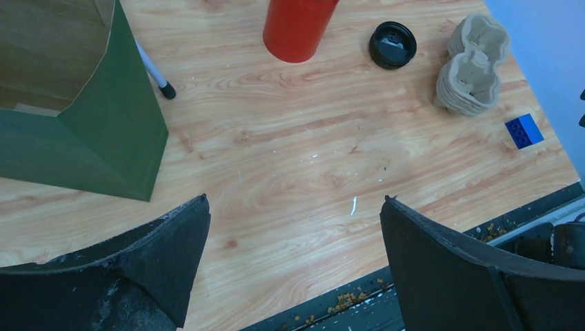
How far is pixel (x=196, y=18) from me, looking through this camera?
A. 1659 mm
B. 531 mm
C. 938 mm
B
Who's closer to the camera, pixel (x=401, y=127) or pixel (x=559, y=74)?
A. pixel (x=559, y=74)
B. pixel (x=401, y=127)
B
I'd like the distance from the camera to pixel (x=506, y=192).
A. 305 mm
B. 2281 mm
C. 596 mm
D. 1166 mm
C
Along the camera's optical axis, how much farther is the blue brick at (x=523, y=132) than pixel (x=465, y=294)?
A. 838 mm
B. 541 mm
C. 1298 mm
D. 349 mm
B
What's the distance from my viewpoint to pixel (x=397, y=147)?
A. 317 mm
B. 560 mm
B
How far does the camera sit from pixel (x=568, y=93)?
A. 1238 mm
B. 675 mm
B
